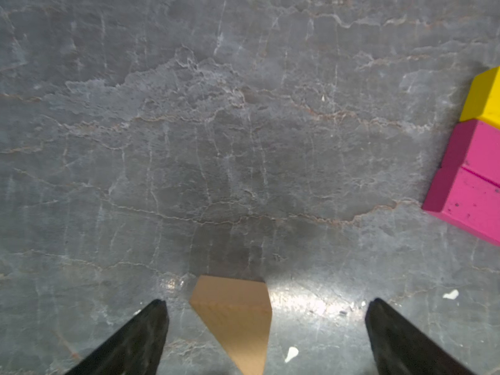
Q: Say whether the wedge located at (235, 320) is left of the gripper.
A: yes
